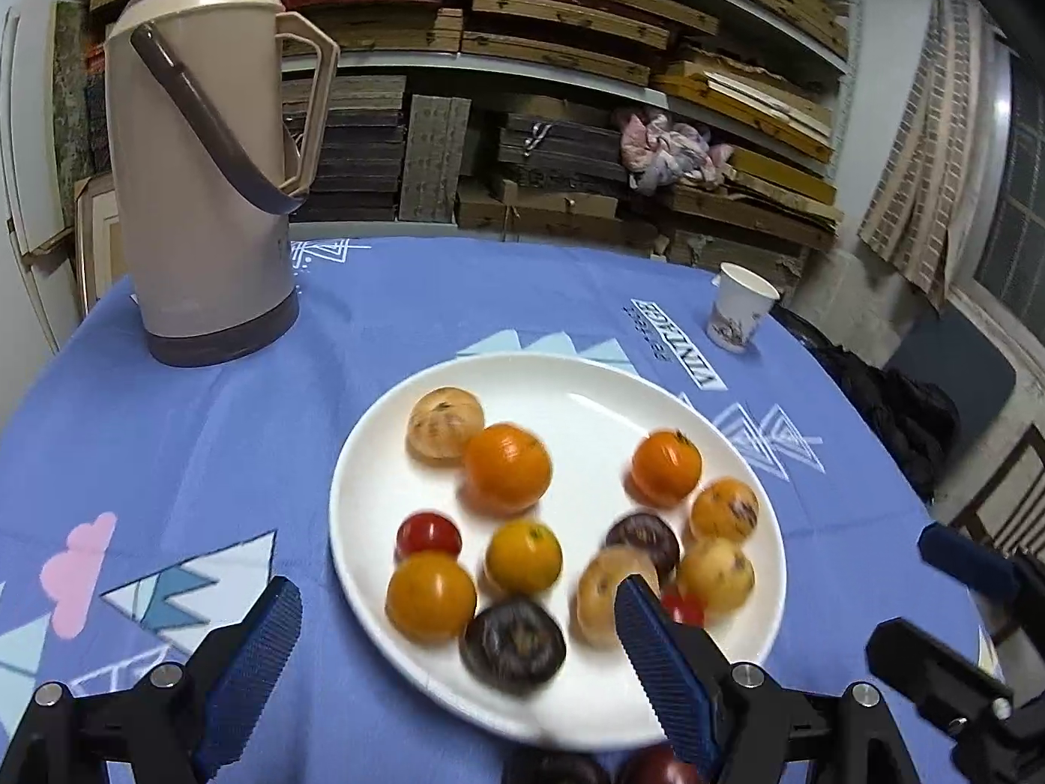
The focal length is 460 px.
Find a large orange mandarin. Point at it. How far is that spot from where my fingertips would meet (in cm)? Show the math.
Where the fingertips would meet: at (458, 578), depth: about 13.1 cm
Large orange mandarin: at (509, 470), depth: about 23.1 cm
Ahead = object depth - fingertip depth = 23.1 - 13.1 = 10.0 cm
Right of the fingertips: about 2.5 cm
Down from the fingertips: about -2.9 cm
Straight-line distance = sqrt(ahead^2 + right^2 + down^2) = sqrt(10.0^2 + 2.5^2 + (-2.9)^2) = 10.7 cm
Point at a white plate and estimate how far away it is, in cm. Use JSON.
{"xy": [592, 412], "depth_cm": 31.9}
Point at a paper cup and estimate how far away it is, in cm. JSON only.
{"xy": [747, 297], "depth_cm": 39.7}
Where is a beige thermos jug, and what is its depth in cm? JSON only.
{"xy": [209, 169], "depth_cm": 24.1}
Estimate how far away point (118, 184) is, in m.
0.24
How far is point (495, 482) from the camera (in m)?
0.23
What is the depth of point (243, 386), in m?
0.33
